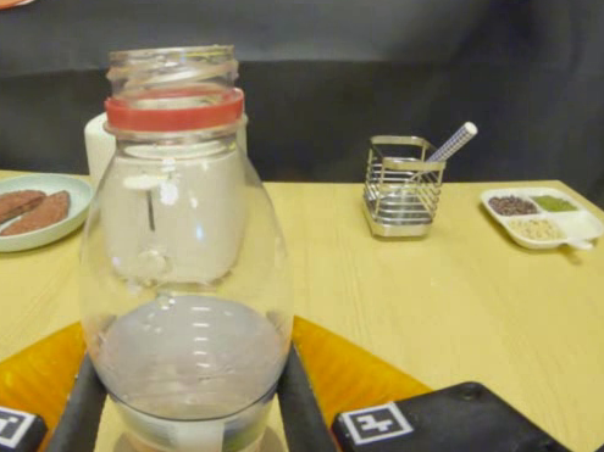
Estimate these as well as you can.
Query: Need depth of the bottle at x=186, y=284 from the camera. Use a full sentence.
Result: Looking through the camera, the bottle at x=186, y=284 is about 9.0 centimeters away.
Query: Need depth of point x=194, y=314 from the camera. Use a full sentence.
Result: Looking through the camera, point x=194, y=314 is about 9.2 centimeters away.
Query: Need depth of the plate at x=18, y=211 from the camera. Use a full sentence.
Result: Looking through the camera, the plate at x=18, y=211 is about 41.0 centimeters away.
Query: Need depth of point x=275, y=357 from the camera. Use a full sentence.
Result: Looking through the camera, point x=275, y=357 is about 10.9 centimeters away.
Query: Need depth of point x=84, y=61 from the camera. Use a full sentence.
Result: Looking through the camera, point x=84, y=61 is about 53.0 centimeters away.
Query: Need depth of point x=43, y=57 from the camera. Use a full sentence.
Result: Looking through the camera, point x=43, y=57 is about 51.9 centimeters away.
